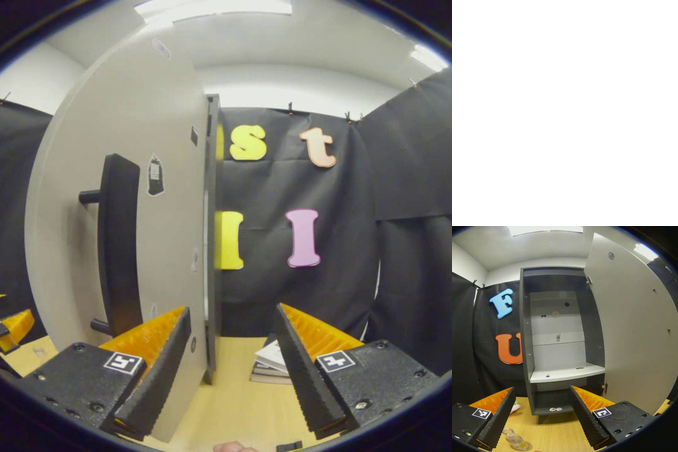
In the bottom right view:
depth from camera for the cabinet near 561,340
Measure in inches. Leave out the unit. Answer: 26.1
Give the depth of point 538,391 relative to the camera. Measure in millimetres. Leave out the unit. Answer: 594
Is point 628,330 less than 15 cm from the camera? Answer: No.
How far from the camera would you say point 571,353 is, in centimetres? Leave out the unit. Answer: 67.5
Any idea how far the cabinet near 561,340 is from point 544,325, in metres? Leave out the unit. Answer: 0.156
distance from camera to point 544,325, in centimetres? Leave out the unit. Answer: 65.5
